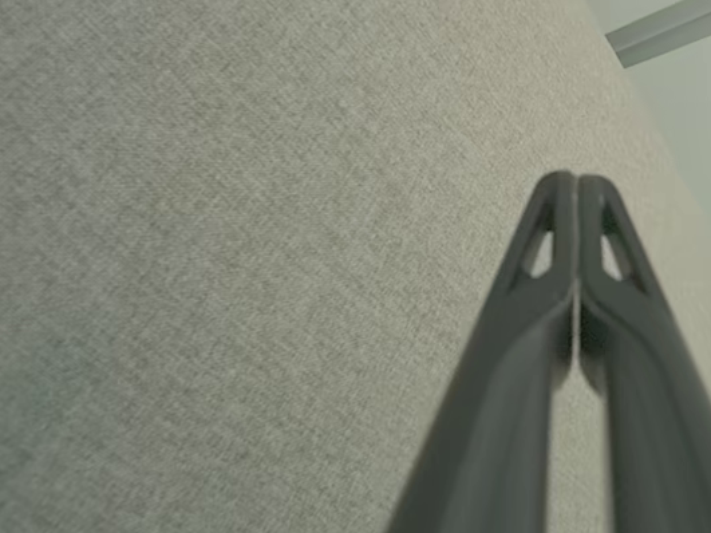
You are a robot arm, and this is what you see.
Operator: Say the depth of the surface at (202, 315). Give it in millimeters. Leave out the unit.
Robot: 177
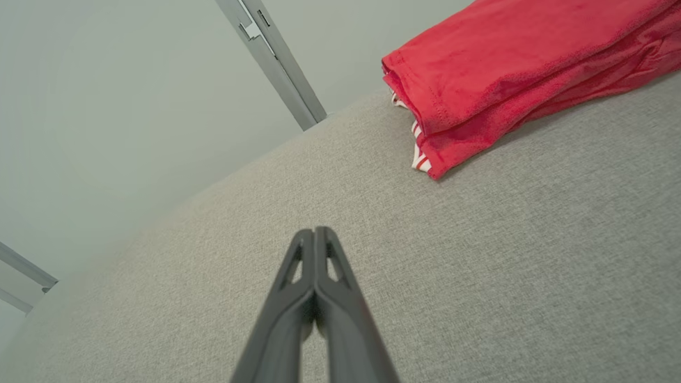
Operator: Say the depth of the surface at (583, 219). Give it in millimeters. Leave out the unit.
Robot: 199
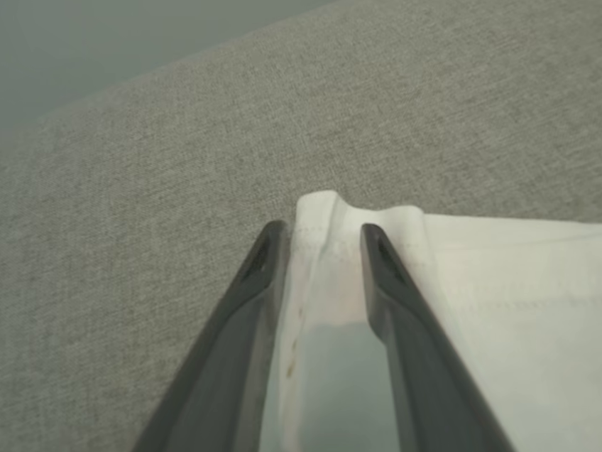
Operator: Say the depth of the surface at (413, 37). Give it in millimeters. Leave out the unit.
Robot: 136
